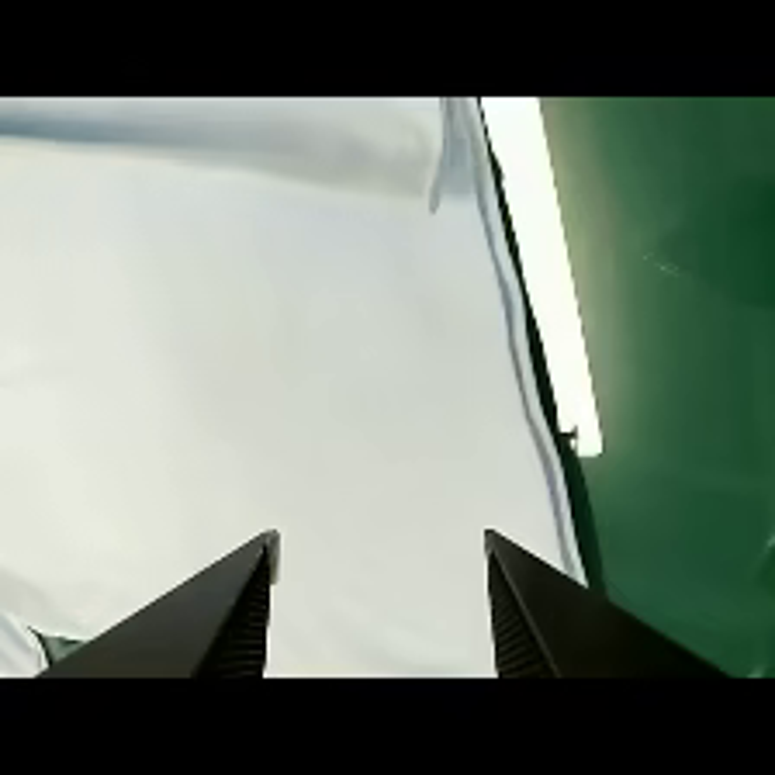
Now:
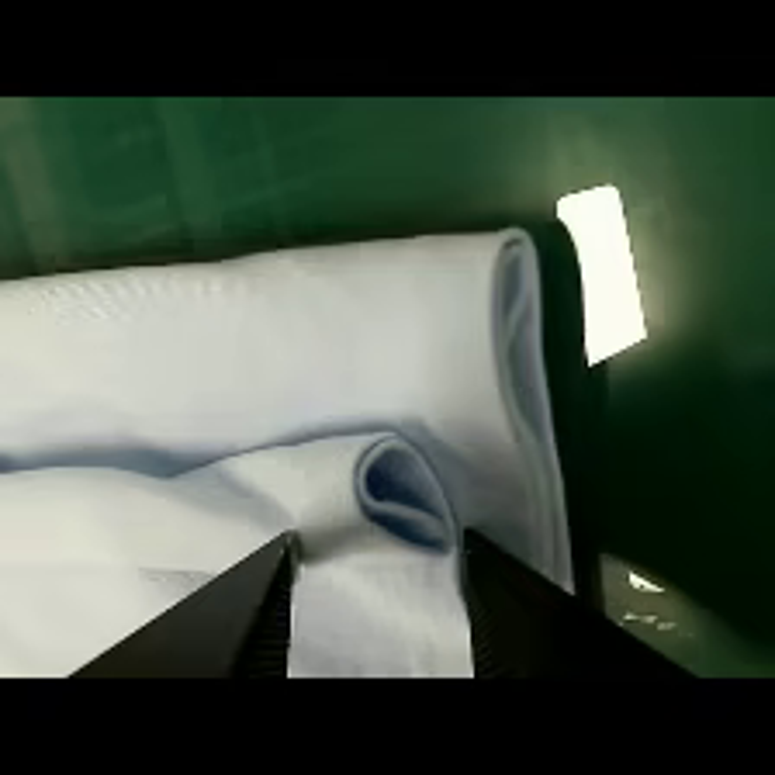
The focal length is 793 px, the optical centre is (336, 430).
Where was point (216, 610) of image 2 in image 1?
on the gripper
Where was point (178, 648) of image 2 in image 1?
on the gripper
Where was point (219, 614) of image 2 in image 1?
on the gripper
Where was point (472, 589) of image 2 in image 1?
on the gripper
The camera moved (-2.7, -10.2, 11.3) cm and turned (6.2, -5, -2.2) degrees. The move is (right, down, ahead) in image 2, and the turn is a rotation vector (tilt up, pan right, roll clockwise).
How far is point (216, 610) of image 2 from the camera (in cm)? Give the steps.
In image 1: it moves with the camera, so can't triangulate
Depth by eye ≈ 12.6 cm
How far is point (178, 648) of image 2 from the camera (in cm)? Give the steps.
In image 1: it moves with the camera, so can't triangulate
Depth by eye ≈ 11.3 cm
